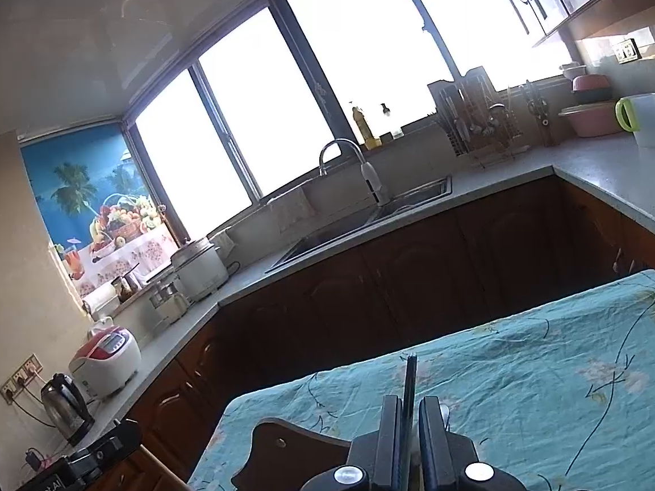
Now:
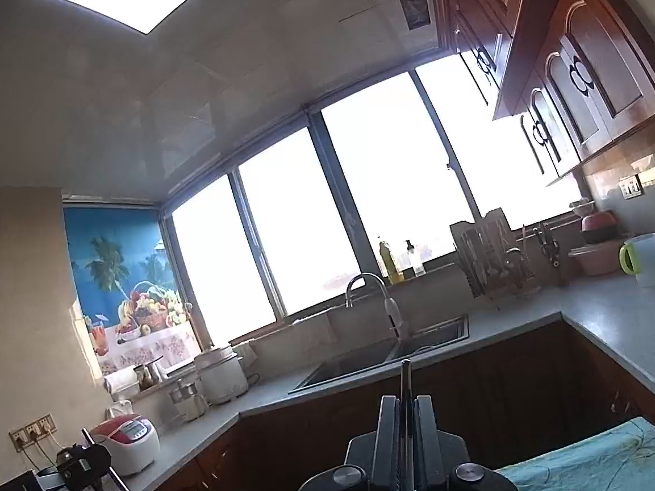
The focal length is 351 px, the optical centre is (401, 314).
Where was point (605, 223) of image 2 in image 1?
[599, 84]
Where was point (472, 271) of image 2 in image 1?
[453, 129]
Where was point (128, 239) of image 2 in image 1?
[92, 157]
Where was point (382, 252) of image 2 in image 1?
[355, 116]
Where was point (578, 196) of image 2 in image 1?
[567, 60]
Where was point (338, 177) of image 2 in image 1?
[304, 50]
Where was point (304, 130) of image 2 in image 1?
[265, 10]
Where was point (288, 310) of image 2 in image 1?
[263, 191]
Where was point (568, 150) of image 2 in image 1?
[555, 6]
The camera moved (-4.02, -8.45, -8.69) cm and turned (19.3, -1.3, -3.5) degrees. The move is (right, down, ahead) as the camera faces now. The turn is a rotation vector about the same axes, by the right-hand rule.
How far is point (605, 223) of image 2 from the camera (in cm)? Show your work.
Match in image 1: (599, 84)
Lens distortion: too large to triangulate
Depth ≈ 134.4 cm
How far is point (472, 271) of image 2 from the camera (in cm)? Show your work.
Match in image 1: (453, 129)
Lens distortion: too large to triangulate
Depth ≈ 151.5 cm
